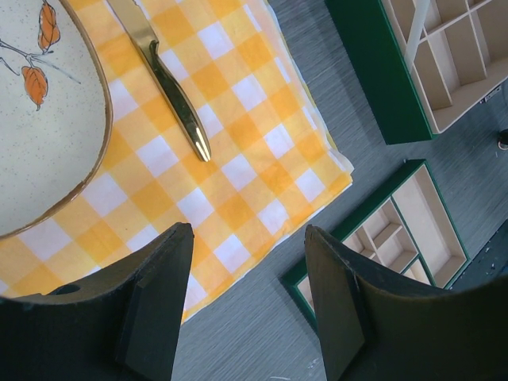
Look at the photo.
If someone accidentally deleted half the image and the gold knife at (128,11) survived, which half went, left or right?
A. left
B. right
B. right
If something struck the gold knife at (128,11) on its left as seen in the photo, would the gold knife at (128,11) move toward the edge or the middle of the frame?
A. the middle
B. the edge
A. the middle
